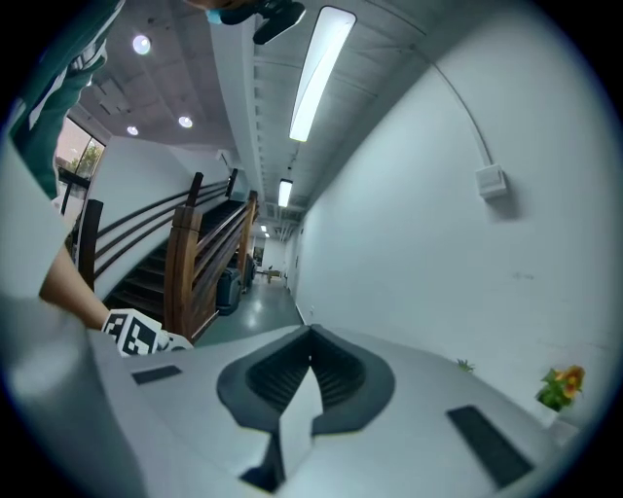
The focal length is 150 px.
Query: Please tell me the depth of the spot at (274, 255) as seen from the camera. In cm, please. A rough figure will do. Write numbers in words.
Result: Four hundred fifty-six centimetres
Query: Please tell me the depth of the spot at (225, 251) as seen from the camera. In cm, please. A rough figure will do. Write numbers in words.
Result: One hundred ninety-seven centimetres
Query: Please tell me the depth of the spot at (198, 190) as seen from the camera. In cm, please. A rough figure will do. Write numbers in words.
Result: Two hundred sixty-nine centimetres
